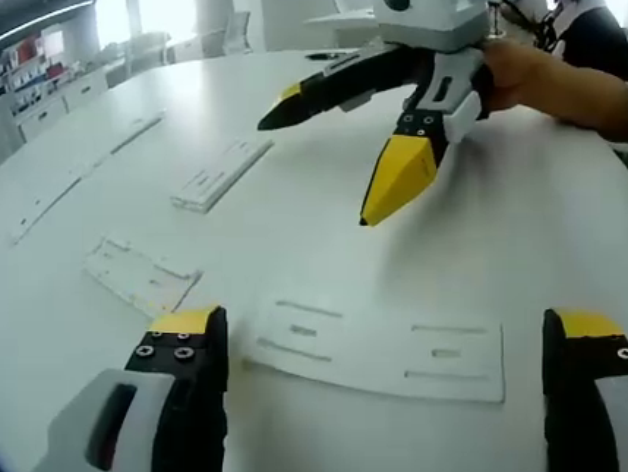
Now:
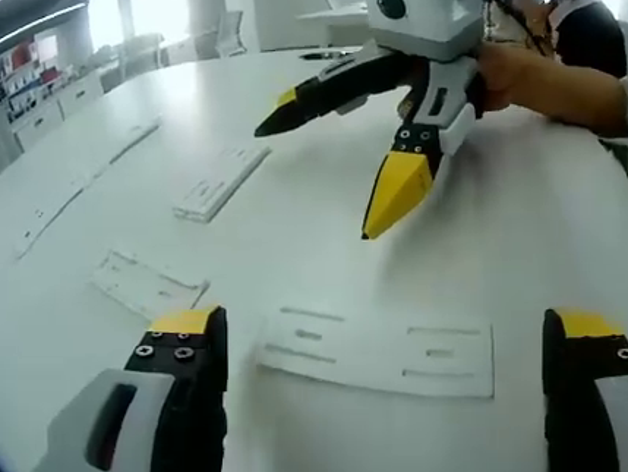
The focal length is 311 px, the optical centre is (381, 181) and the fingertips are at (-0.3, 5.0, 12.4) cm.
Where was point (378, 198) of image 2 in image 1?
[378, 182]
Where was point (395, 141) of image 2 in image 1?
[398, 126]
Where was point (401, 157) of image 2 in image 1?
[404, 140]
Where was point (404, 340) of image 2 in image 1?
[408, 339]
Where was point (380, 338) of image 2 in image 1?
[381, 336]
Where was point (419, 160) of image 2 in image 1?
[422, 143]
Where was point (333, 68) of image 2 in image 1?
[337, 63]
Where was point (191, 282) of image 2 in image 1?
[183, 272]
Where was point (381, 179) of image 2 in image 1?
[381, 163]
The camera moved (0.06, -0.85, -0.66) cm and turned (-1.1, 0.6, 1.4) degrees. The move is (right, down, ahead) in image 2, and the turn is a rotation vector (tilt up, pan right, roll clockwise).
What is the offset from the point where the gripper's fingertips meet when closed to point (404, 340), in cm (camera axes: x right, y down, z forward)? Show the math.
Same point in image 1: (408, 339)
Lens distortion: too large to triangulate
Depth by eye ≈ 13.1 cm
Right of the camera ≈ 1.1 cm
Down from the camera ≈ 7.4 cm
Offset = (right, down, depth) - fingertips = (1.1, 7.4, 13.1) - (-0.3, 5.0, 12.4) = (1.4, 2.4, 0.7) cm
Between the fingers? no
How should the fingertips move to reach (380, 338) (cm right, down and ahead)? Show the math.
Same point in image 1: (381, 336)
Lens distortion: too large to triangulate
Depth by eye ≈ 13.3 cm
Right of the camera ≈ -0.1 cm
Down from the camera ≈ 7.4 cm
Offset = (right, down, depth) - fingertips = (-0.1, 7.4, 13.3) - (-0.3, 5.0, 12.4) = (0.2, 2.4, 0.9) cm
Between the fingers? no
